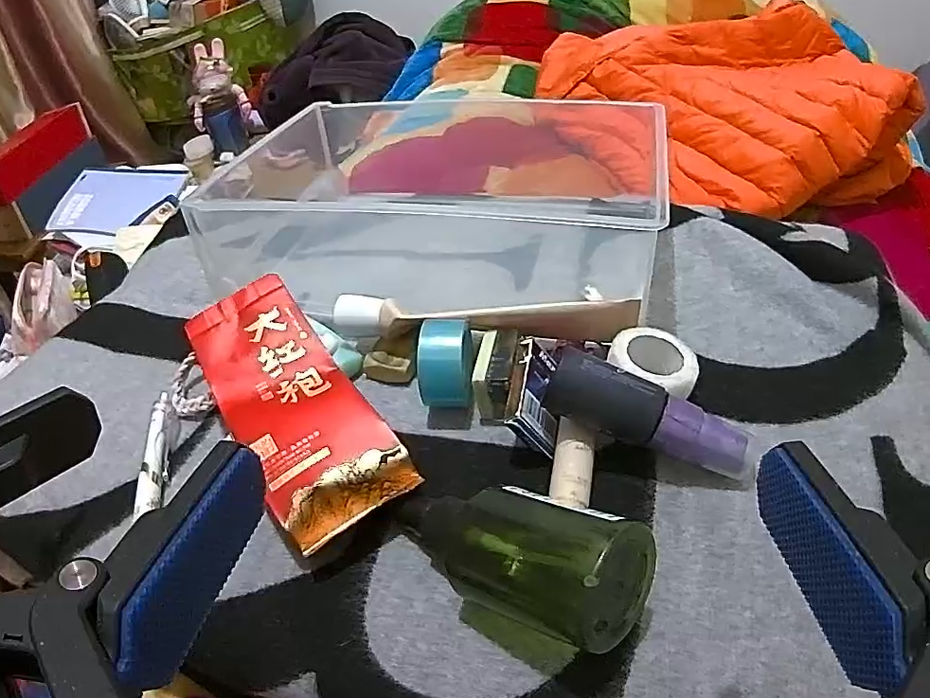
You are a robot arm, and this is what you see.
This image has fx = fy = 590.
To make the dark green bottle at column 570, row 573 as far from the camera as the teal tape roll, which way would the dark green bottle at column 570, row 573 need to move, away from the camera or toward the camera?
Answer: away from the camera
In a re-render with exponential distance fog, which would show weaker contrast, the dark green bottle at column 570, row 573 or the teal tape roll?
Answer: the teal tape roll
